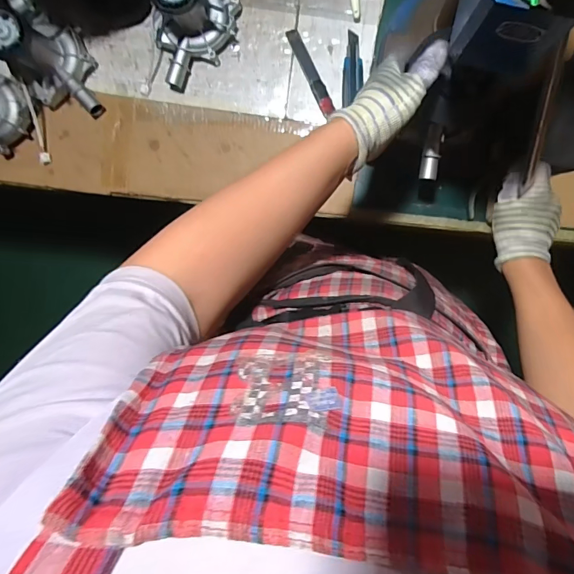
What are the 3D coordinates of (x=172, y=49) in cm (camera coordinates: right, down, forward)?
(-16.6, -35.8, 61.0)

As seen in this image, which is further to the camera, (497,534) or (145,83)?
(145,83)

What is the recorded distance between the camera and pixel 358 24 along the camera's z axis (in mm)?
579

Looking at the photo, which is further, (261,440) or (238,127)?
(238,127)

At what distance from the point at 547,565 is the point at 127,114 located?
71.0 cm

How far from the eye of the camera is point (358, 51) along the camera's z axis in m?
0.580

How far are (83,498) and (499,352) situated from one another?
419mm

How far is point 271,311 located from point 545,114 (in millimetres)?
331

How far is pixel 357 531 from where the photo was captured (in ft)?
0.491

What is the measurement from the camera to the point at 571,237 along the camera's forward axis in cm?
59.0

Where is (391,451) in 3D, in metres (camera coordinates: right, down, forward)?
(0.046, 0.069, 0.171)

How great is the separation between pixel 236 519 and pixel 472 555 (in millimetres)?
83

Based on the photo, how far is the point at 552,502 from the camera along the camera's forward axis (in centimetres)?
16.2

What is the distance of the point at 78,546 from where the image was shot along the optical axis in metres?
0.138

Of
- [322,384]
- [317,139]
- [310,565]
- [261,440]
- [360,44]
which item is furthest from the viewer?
[360,44]

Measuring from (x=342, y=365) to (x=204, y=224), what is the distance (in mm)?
161

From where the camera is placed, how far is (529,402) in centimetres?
20.7

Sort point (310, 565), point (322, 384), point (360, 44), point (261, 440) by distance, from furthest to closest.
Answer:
point (360, 44), point (322, 384), point (261, 440), point (310, 565)

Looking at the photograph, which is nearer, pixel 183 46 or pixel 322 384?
pixel 322 384

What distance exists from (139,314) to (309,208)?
6.50 inches

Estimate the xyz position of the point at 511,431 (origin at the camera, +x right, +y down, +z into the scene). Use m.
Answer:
(0.109, 0.069, 0.184)

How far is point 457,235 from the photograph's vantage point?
84.6cm

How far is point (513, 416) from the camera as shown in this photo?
7.33 inches
